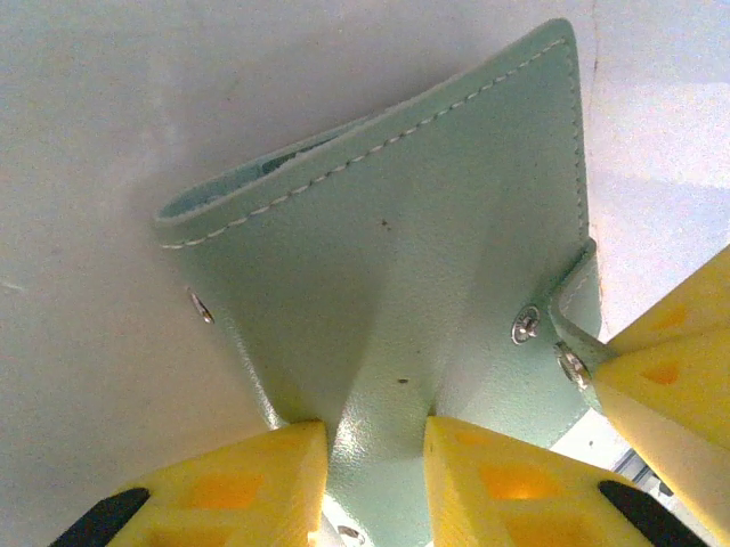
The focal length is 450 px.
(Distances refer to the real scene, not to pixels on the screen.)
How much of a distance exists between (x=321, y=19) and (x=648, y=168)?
12.6cm

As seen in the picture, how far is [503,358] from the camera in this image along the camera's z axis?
9.6cm

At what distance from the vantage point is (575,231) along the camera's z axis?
9.3cm

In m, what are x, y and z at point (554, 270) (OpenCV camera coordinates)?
(0.040, 0.000, 0.094)

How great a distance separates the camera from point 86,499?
0.245 feet

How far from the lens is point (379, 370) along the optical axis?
0.081 meters

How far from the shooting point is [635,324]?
79 millimetres

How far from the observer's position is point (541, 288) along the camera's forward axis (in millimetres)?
94

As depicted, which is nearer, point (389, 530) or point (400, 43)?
point (400, 43)

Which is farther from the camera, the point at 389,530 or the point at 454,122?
the point at 389,530

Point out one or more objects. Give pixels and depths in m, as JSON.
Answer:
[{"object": "card holder", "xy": [388, 228], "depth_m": 0.070}]

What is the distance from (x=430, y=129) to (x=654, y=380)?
5.0cm

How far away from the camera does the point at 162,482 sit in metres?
0.065

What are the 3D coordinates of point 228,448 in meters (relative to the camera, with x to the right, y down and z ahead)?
(-0.023, 0.030, 0.075)

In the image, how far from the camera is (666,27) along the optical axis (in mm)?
127

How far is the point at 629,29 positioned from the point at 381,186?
9.9cm

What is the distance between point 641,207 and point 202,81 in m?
0.149

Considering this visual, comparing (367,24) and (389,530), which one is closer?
(367,24)
